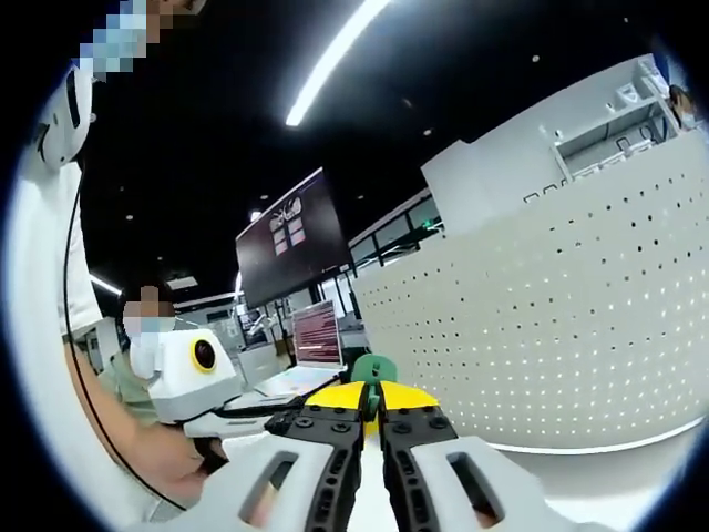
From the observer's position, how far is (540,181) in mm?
1923

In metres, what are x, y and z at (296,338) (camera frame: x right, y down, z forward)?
(-0.319, 0.292, 0.985)

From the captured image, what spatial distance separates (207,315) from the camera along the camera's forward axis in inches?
186.93

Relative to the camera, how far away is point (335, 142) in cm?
232.6

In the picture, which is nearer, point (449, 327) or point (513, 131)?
point (449, 327)

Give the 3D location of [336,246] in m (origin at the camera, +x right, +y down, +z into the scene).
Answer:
(-0.093, -0.078, 0.682)

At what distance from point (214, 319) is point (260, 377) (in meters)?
2.51

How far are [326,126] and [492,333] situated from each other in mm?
2456

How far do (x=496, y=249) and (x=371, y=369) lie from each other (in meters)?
0.23

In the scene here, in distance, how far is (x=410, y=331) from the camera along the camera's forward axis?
413mm

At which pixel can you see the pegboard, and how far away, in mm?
(554,321), 210 mm

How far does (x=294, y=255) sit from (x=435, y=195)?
262.7 centimetres

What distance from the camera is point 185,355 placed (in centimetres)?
11.9

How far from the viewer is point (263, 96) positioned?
143.9 centimetres

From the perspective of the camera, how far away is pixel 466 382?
325 mm

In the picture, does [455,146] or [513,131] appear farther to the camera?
[455,146]

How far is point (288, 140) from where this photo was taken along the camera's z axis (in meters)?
2.07

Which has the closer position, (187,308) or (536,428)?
(536,428)
